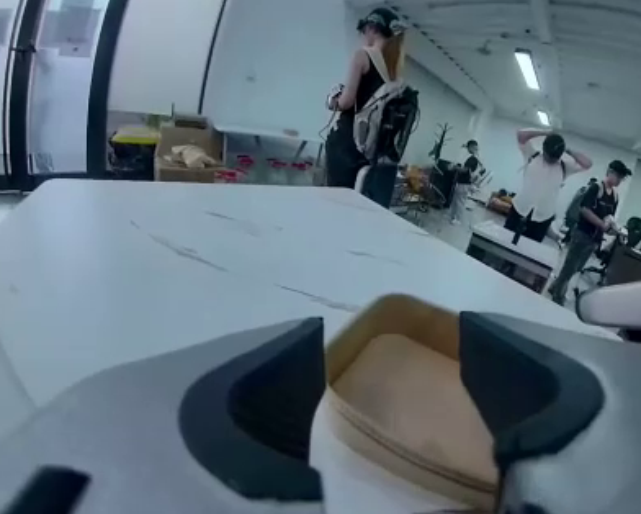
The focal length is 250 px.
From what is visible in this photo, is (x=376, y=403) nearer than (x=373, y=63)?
Yes

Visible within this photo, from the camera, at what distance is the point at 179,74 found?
1834mm

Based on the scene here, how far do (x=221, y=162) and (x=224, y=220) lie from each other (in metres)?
1.662

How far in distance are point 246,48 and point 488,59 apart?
134.29 inches

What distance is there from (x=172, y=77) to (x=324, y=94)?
1.563 m

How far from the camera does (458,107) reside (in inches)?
144.12

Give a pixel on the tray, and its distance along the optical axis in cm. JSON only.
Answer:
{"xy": [412, 398], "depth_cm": 16.7}

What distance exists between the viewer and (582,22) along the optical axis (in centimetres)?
72.4

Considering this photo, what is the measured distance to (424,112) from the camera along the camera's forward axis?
11.006 feet

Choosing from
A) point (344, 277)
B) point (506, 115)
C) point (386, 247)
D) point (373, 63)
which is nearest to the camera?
point (344, 277)

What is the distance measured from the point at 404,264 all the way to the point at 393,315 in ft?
0.538

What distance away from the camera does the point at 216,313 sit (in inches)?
8.76

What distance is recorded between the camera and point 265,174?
6.730ft

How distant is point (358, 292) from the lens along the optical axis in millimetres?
280

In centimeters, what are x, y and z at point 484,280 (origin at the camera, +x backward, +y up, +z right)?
(-32.9, -4.7, 24.6)

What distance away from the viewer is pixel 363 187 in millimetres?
1203

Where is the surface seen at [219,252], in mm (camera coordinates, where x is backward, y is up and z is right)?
(-302, 2, -120)

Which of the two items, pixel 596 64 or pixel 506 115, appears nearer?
pixel 596 64
